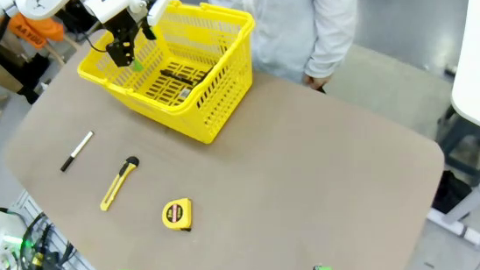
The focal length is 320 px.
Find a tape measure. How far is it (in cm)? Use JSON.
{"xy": [177, 211], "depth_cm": 62.6}
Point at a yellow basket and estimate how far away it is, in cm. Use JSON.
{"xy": [202, 44], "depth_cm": 71.6}
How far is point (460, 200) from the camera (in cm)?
122.3
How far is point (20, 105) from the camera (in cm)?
253.6
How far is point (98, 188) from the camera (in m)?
0.730
